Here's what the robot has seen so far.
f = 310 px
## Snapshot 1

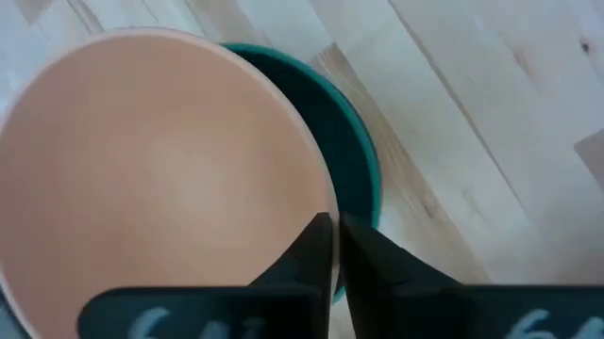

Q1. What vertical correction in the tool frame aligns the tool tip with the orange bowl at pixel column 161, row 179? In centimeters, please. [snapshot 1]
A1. up: 0.5 cm

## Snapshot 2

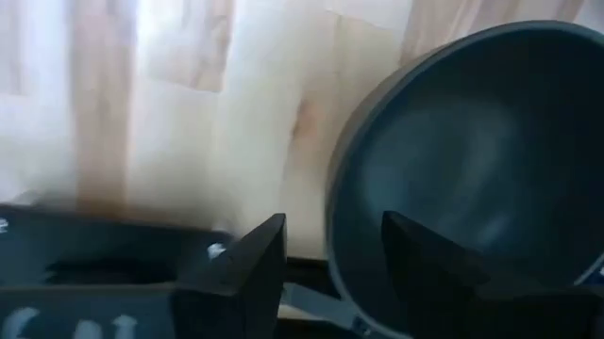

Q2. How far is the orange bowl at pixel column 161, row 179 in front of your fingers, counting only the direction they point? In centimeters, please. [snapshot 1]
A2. 3.3 cm

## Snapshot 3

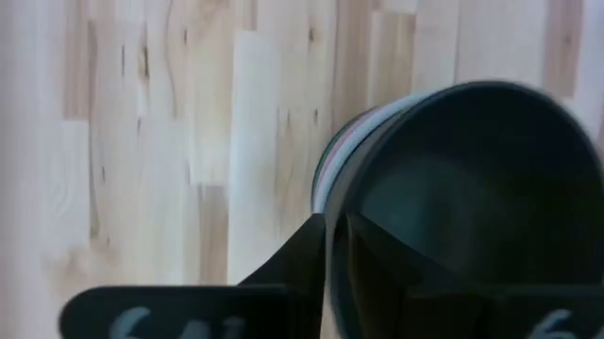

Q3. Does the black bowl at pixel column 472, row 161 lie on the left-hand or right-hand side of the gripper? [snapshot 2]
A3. right

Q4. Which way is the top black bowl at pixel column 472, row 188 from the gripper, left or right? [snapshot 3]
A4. right

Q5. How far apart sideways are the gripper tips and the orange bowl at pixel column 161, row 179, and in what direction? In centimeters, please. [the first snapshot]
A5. left: 7.6 cm

